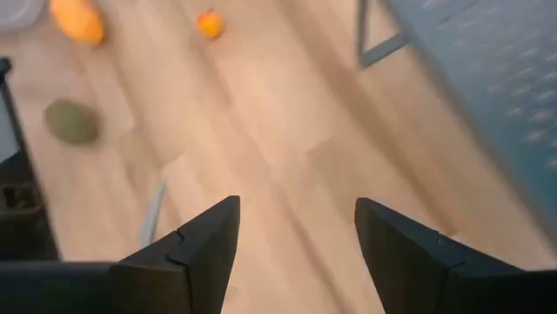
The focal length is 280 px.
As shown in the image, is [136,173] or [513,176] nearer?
[513,176]

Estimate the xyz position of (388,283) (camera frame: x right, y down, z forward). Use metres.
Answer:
(0.032, 0.036, 0.081)

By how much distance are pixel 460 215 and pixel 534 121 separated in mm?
164

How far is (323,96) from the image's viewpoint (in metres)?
0.336

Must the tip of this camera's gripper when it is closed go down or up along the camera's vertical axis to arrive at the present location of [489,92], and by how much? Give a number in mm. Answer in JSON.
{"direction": "up", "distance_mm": 55}

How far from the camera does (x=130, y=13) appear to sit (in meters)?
0.432

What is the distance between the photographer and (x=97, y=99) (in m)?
0.428

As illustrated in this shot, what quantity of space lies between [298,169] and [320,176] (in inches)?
1.09

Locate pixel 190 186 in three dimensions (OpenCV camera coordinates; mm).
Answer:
(-112, 36, 367)

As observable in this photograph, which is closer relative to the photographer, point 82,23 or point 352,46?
point 352,46

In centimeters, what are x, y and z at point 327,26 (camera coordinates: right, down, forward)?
(6.3, -16.2, 34.5)

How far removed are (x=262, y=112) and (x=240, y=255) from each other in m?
0.176

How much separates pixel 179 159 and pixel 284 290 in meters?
0.210

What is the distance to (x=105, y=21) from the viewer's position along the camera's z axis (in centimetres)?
44.5

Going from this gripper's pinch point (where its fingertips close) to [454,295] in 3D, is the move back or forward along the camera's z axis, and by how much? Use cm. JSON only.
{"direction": "back", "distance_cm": 5.4}

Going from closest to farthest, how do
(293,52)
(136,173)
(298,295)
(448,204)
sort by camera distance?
(448,204) < (298,295) < (293,52) < (136,173)

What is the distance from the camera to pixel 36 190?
0.428 m

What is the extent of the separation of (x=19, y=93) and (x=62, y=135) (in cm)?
18.7

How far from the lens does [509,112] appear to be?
0.491 ft

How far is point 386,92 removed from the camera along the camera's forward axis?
31.7 cm

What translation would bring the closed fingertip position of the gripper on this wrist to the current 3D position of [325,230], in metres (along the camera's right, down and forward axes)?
(0.045, 0.062, 0.206)

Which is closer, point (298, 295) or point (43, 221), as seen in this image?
point (298, 295)

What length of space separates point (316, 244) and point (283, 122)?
14.8cm

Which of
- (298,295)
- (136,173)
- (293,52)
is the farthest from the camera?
(136,173)

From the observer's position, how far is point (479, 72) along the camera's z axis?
15.6 cm

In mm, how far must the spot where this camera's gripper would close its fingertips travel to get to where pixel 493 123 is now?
121

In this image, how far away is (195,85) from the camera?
38.4cm
